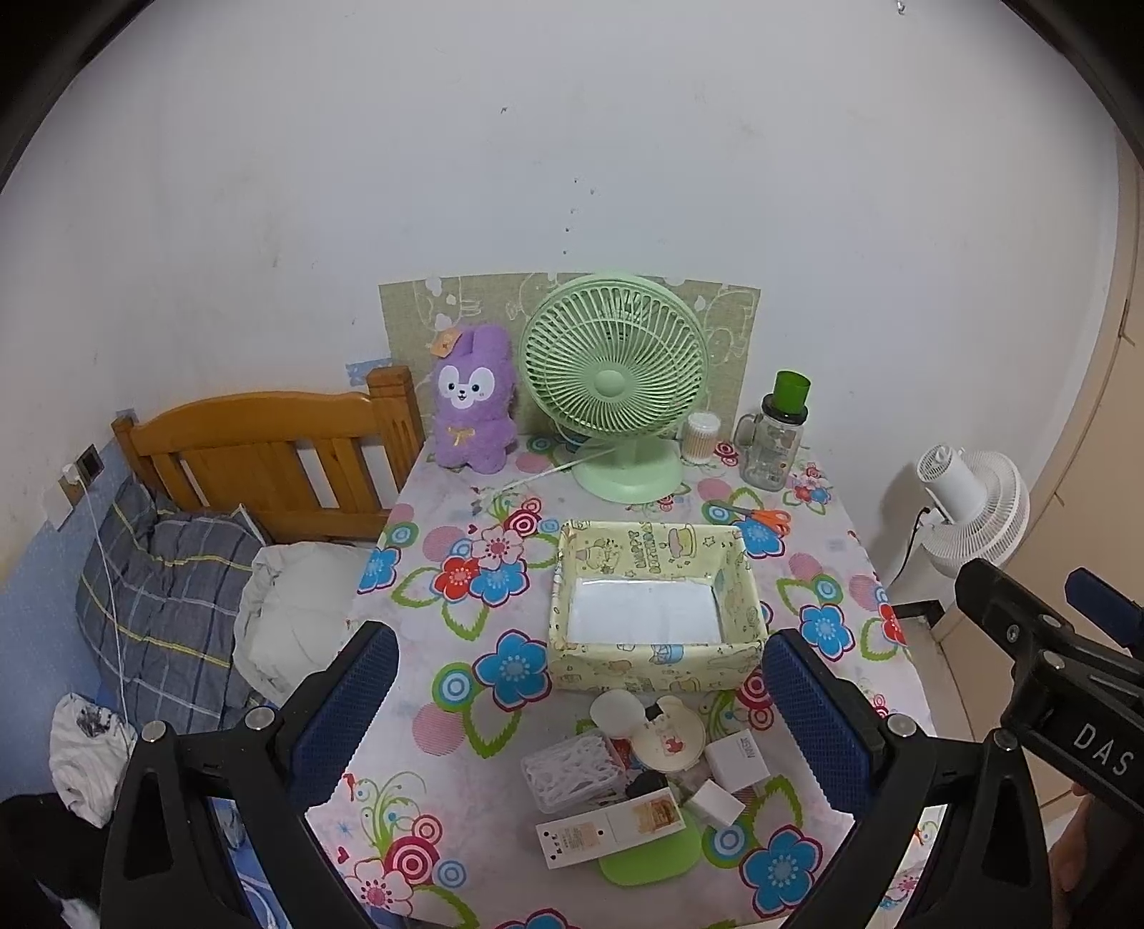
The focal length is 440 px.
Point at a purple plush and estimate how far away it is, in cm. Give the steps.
Location: (474, 379)
Edge pixels: (437, 399), (511, 398)
Apparent span = sqrt((511 - 437)^2 + (399 - 398)^2) = 74 px
Real span ≈ 11.4 cm
Distance = focal length * real span / apparent span = 440 * 11.4 / 74 = 67.8 cm
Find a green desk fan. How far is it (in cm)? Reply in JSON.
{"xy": [613, 353], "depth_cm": 44.2}
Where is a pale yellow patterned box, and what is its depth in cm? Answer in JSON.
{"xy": [625, 549], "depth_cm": 48.3}
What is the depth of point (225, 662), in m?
0.620
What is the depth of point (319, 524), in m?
0.879
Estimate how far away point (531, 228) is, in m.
0.540
